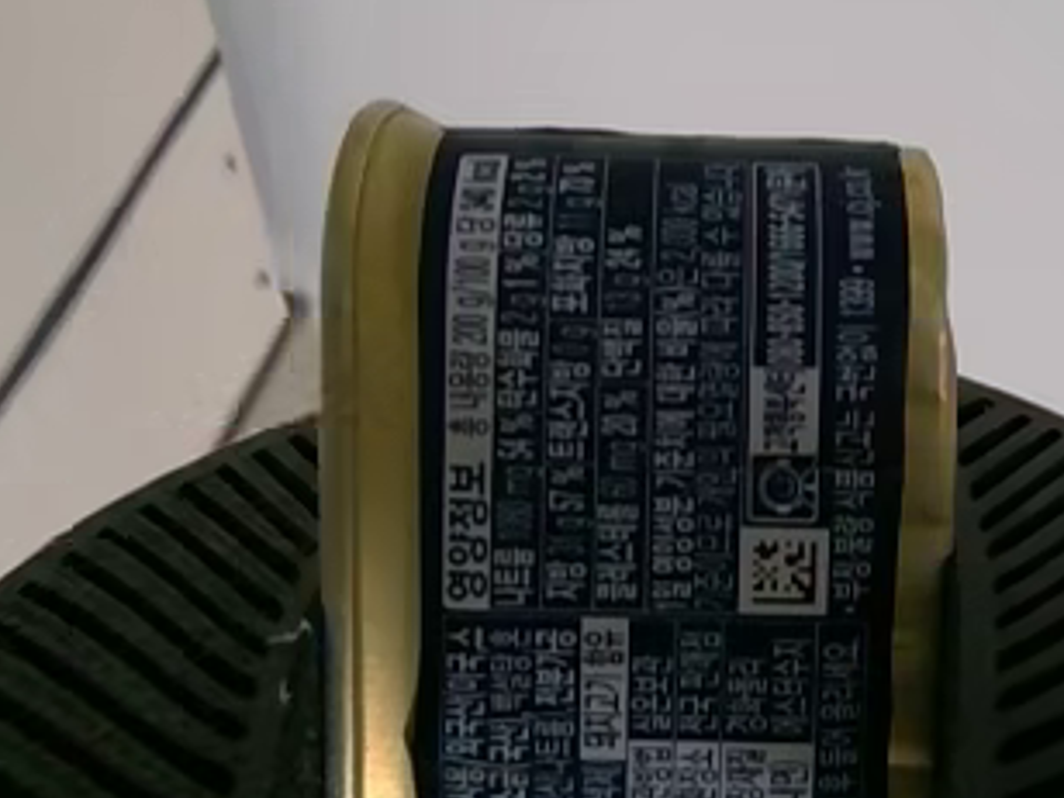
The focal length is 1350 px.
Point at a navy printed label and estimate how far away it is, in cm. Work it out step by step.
Pixel: (661, 323)
Edge pixels: (424, 652), (886, 659)
Span in pixels = sqrt((886 - 424)^2 + (659 - 652)^2) = 462 px
Physical span: about 3.4 cm
Depth = focal length * physical span / span in pixels = 1350 * 3.4 / 462 = 9.9 cm
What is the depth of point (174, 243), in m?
0.820
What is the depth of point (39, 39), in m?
0.619
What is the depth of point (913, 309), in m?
0.100
